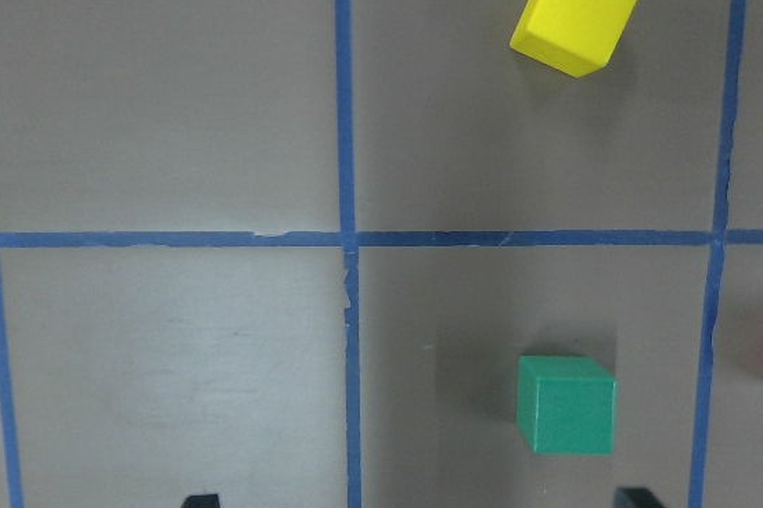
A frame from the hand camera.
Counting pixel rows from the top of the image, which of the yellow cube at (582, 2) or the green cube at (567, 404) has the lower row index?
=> The yellow cube
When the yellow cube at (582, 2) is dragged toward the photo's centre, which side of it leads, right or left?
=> Left
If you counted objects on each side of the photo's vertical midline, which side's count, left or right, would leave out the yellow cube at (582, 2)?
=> Left
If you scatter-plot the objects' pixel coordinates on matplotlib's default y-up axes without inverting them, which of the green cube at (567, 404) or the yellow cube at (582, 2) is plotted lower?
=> The yellow cube
